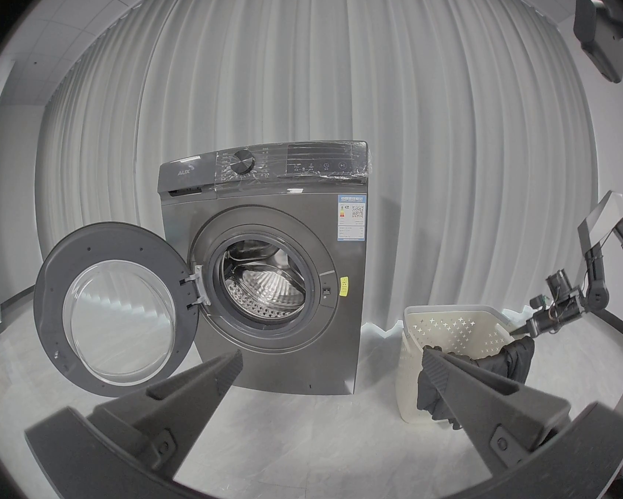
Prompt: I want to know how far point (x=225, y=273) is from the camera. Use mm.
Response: 618 mm.

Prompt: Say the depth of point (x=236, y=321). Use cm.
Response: 57.1 cm.

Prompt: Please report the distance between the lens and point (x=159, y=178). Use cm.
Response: 47.2 cm.

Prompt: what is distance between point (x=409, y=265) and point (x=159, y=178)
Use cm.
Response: 110.0 cm.

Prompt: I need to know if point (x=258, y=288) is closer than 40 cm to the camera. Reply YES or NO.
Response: NO.

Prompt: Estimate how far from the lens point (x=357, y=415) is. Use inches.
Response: 20.8 in.

